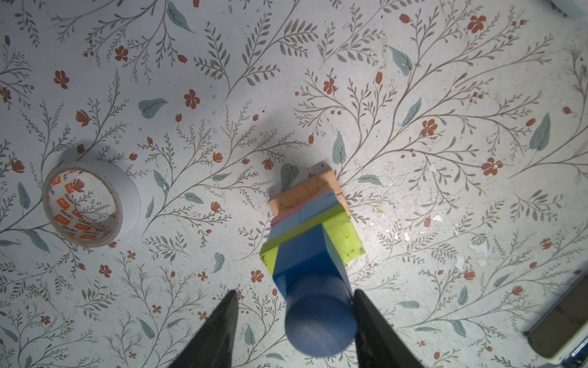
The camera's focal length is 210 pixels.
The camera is 22 centimeters above the table.
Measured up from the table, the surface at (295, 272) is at 13 centimeters.
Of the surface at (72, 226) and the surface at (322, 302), the surface at (322, 302) is higher.
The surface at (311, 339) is 15 centimeters above the table.
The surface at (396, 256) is 0 centimeters above the table.
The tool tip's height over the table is 14 centimeters.
